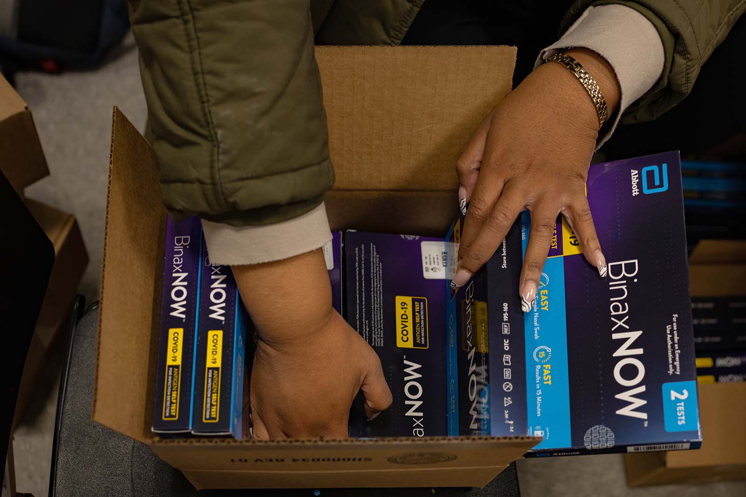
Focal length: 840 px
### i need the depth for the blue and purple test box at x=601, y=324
The blue and purple test box at x=601, y=324 sits about 0.556m away.

